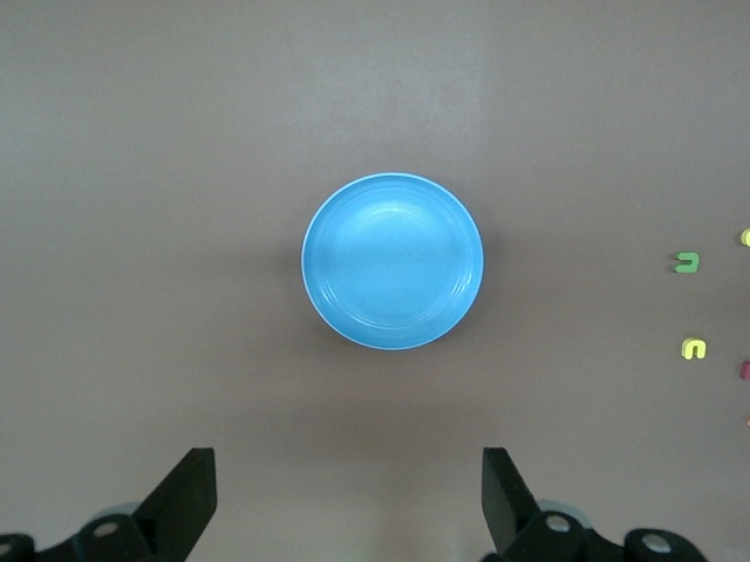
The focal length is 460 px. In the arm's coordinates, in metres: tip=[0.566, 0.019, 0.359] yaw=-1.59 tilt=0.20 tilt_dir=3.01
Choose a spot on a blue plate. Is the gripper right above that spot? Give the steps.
Blue plate: pixel (394, 260)
Where the gripper would land: (376, 249)
Offset right in the image ~ 0.020 m
Offset up in the image ~ -0.013 m
Image right, in the arm's axes = (cos(yaw), sin(yaw)) = (cos(-1.59), sin(-1.59)) = (-0.019, -1.000)
Image up, in the arm's axes = (-sin(yaw), cos(yaw)) = (1.000, -0.019)
Move = offset right * image right + offset up * image up = 0.020 * (-0.019, -1.000) + (-0.013) * (1.000, -0.019) = (-0.013, -0.020) m
Target = tip + move = (0.566, 0.019) + (-0.013, -0.020) = (0.553, -0.001) m
Length of the move = sqrt((-0.013)**2 + (-0.020)**2) = 0.024 m
Lined up (within 0.02 m)? 0.024 >= 0.02, so no
